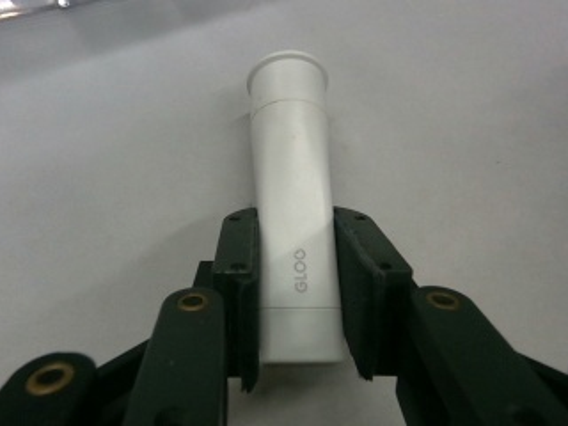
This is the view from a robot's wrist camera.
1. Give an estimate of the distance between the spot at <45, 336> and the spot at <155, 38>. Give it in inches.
4.5 in
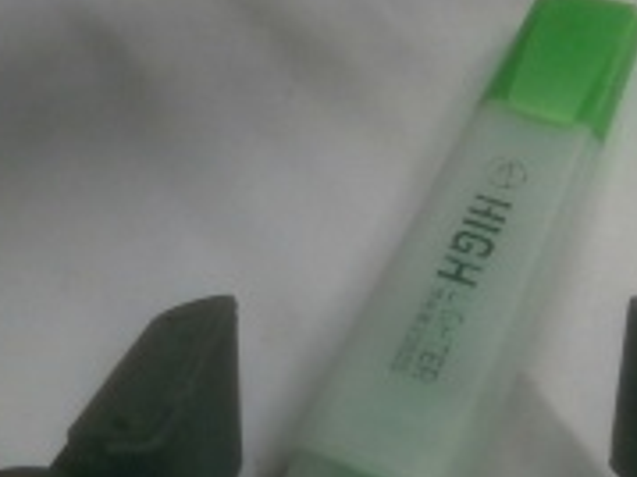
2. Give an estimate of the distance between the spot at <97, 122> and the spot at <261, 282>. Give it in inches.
2.1 in
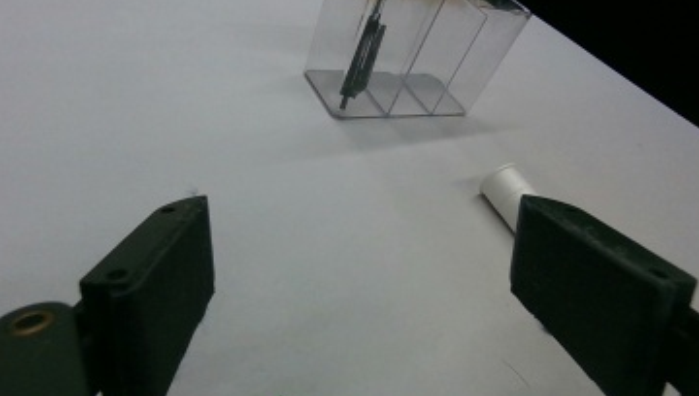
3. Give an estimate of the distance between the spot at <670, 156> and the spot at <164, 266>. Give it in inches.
19.4 in
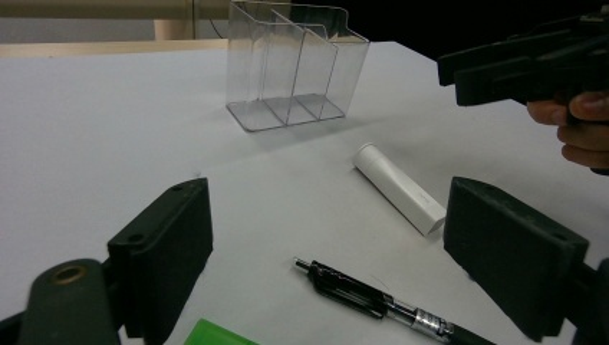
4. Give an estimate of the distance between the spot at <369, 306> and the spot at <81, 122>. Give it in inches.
10.5 in
